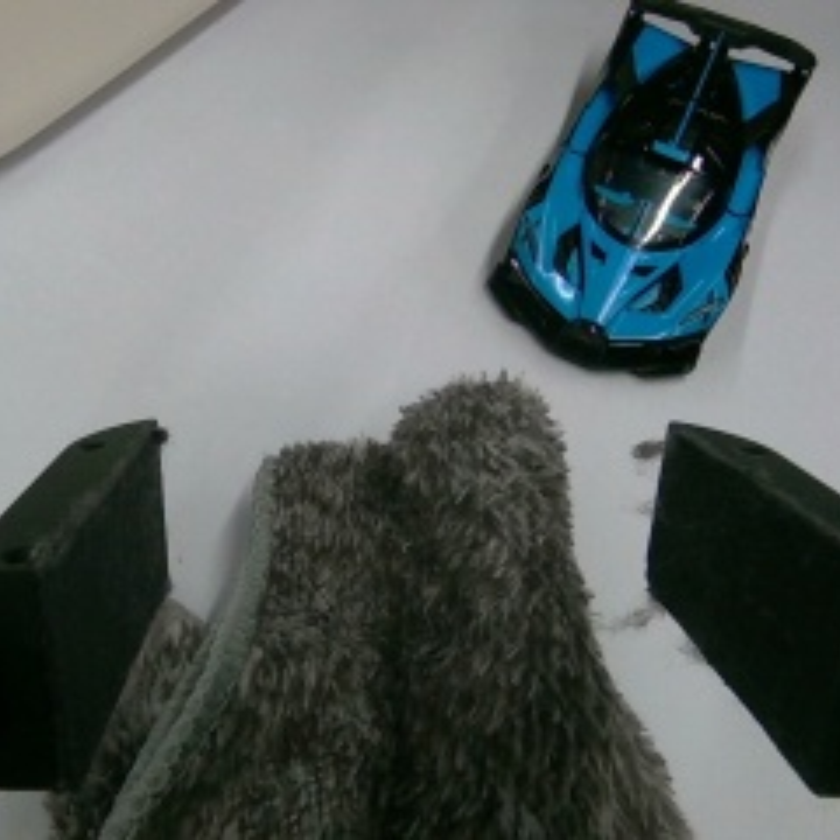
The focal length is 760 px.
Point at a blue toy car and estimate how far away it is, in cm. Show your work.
Pixel: (617, 271)
Opposite edges: (565, 144), (748, 231)
Apparent span = sqrt((748 - 565)^2 + (231 - 144)^2) = 203 px
Real span ≈ 6.3 cm
Distance from the camera = focal length * real span / apparent span = 760 * 6.3 / 203 = 23.6 cm
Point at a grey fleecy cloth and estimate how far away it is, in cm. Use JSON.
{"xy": [390, 705], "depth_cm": 14.5}
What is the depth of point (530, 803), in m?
0.11
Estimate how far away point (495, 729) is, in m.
0.12
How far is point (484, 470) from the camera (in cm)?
14.2
